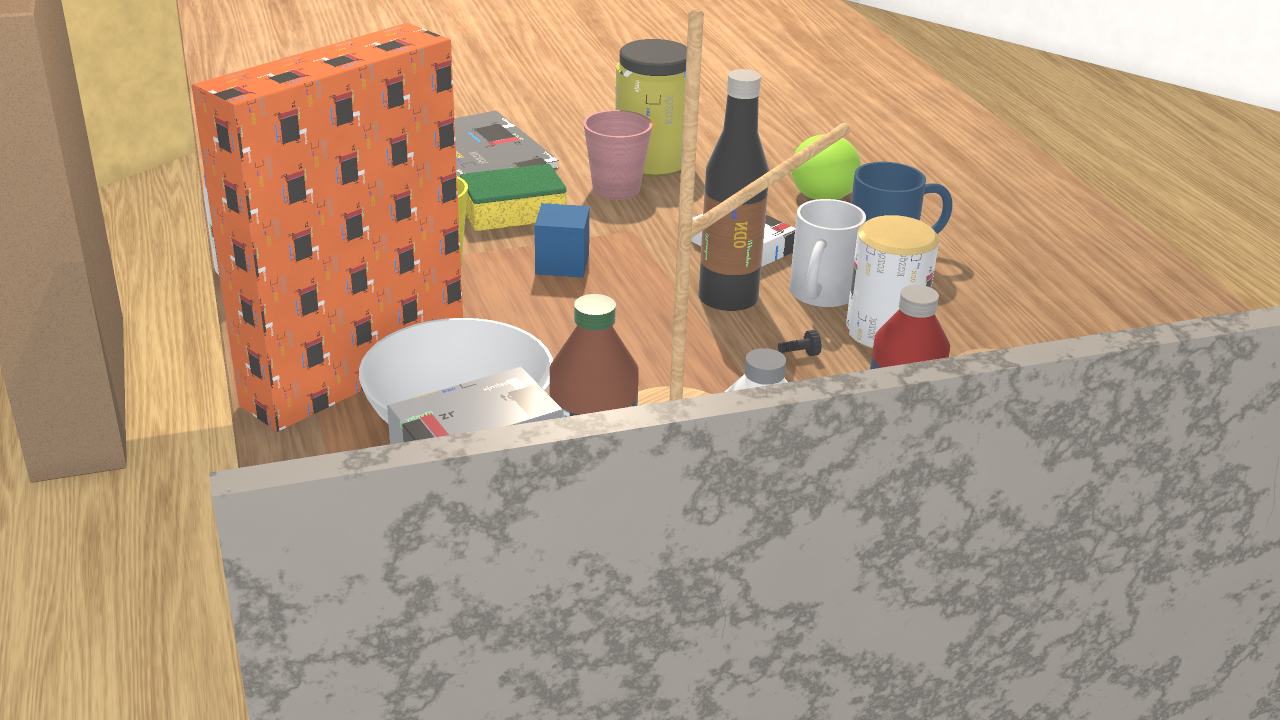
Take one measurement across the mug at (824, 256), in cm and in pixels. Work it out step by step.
Real size ≈ 10.9 cm
Endpoints: (816, 305), (834, 200)
Apparent size = √((834 − 816)² + (305 − 200)²) = 107 px
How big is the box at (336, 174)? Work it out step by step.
Real size ≈ 26.5 cm
Endpoints: (318, 48), (364, 355)
Apparent size = √((364 − 318)² + (355 − 48)²) = 310 px
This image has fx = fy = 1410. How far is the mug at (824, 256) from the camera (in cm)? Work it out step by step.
Distance from the camera = focal length × real size / apparent size = 1410 × 10.9 / 107 = 143.6 cm
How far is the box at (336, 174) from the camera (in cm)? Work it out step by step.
Distance from the camera = focal length × real size / apparent size = 1410 × 26.5 / 310 = 120.5 cm
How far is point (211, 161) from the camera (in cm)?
108.5
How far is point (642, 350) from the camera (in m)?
1.314
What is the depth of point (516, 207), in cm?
150.6
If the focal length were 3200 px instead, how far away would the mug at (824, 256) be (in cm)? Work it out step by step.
Distance from the camera = focal length × real size / apparent size = 3200 × 10.9 / 107 = 326.0 cm
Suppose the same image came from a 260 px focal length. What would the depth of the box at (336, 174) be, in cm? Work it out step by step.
Distance from the camera = focal length × real size / apparent size = 260 × 26.5 / 310 = 22.2 cm
